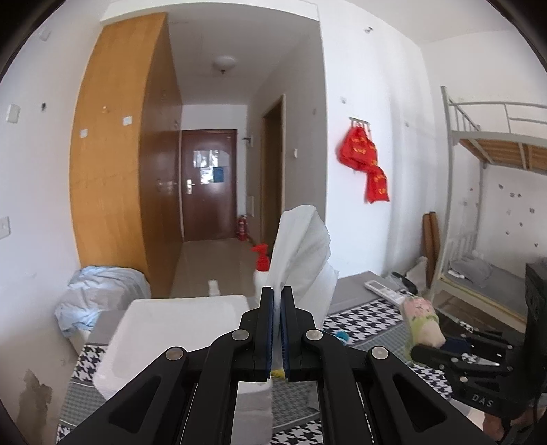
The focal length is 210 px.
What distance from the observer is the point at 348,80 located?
1.356 m

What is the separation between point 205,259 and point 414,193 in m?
2.770

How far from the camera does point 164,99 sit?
65.41 inches

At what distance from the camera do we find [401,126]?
1.620 metres

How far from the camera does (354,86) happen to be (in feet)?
4.539

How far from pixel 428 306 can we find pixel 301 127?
1.832m

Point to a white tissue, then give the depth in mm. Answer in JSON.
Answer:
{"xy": [302, 253], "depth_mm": 141}

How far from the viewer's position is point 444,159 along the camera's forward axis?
183.8 cm

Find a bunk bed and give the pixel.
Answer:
(497, 285)

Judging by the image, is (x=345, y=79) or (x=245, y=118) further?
(x=245, y=118)

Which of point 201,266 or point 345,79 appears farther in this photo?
point 201,266

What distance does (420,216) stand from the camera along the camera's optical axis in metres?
1.923

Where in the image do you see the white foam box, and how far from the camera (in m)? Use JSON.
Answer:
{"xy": [163, 329], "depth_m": 0.223}

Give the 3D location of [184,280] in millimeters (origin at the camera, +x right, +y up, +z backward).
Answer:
(-1019, -647, -2227)

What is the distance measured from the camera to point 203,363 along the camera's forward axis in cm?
6.4

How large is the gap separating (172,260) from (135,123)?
65.32 inches

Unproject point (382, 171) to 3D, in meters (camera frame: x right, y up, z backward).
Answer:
(0.863, 0.419, -1.513)

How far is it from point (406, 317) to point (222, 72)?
302.7cm

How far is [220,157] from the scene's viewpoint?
3666 millimetres

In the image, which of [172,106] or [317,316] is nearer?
[317,316]
